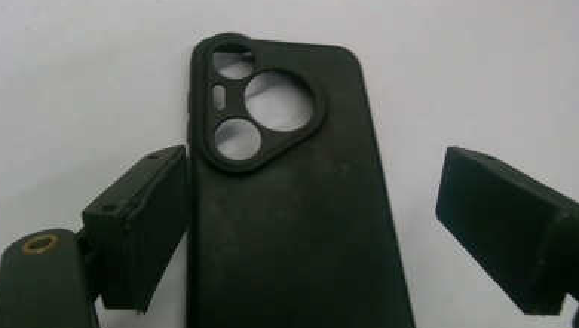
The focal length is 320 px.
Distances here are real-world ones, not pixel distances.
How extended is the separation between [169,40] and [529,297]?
0.156 meters

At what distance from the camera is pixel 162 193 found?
76 millimetres

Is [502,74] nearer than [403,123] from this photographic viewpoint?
No

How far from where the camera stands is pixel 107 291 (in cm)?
6.4

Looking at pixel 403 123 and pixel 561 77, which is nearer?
pixel 403 123

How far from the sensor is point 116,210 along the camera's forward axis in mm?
61

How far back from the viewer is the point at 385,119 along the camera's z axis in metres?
0.157

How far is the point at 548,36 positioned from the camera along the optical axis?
0.686 ft

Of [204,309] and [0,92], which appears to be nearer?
[204,309]

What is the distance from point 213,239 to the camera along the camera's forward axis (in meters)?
0.102

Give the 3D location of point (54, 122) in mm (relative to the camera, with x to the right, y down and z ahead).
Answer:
(-91, -16, 121)

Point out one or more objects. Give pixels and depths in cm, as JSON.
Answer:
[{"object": "black phone case", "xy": [293, 205], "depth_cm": 12.2}]

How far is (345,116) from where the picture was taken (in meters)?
0.141

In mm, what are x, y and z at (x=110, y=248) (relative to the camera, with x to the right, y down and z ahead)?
(-35, 16, 62)

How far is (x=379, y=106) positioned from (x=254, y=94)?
0.062 metres

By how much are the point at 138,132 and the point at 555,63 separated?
24.2cm

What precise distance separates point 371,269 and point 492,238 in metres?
0.049

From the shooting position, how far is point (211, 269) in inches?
3.83
